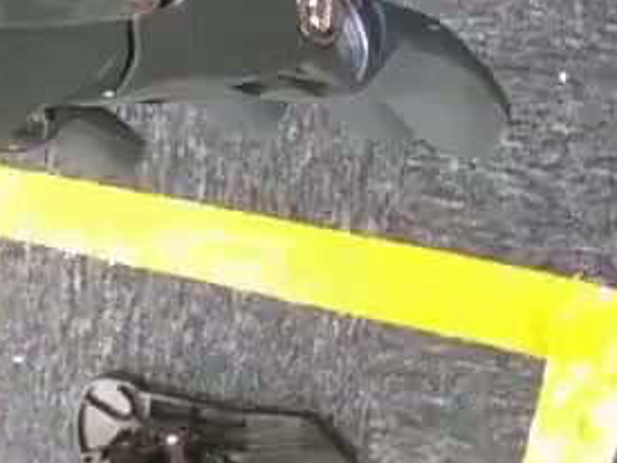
distance from camera to the surface at (162, 214)? Use cm. A rough figure will do. 66 cm
Estimate the distance between the camera and the surface at (337, 214). Use cm. A rough figure will do. 62 cm
Camera distance of the surface at (535, 448)? Use cm. A rough figure will do. 61 cm
How far is the surface at (162, 214) from the surface at (337, 214)? Use cm. A rough figure will do. 12 cm
